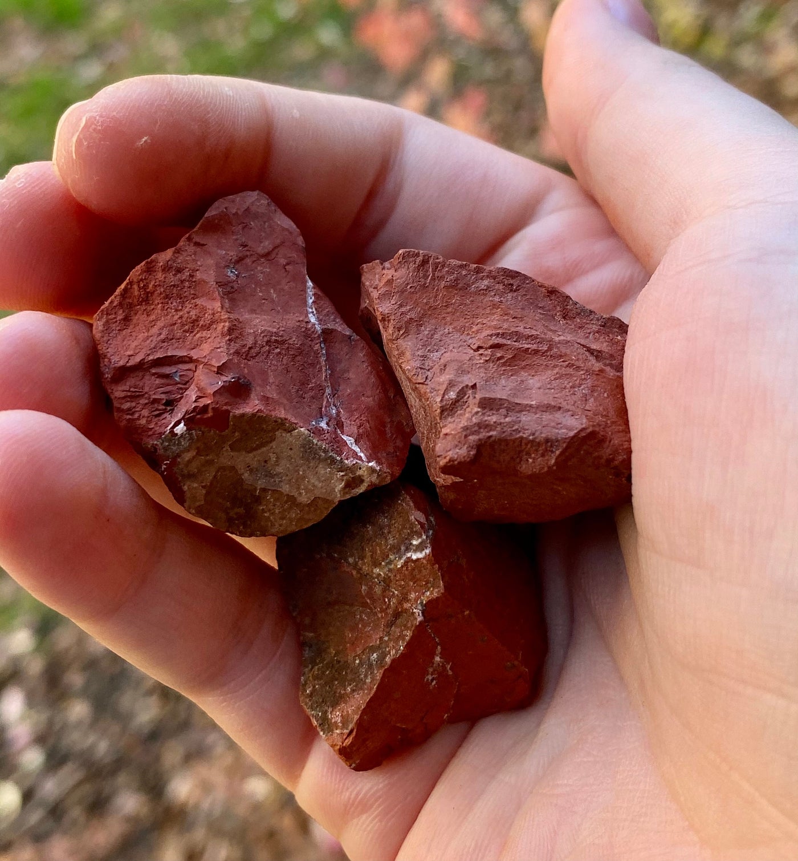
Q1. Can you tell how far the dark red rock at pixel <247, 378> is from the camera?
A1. Approximately 12.9 cm.

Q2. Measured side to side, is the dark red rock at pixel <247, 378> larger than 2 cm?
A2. Yes.

